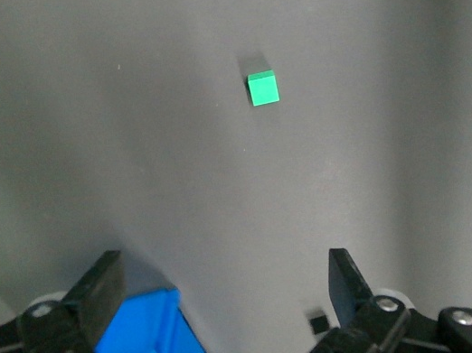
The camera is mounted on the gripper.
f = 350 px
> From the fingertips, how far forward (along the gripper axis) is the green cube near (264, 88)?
306mm
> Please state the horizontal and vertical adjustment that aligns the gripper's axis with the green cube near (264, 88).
right: 29mm, then up: 104mm
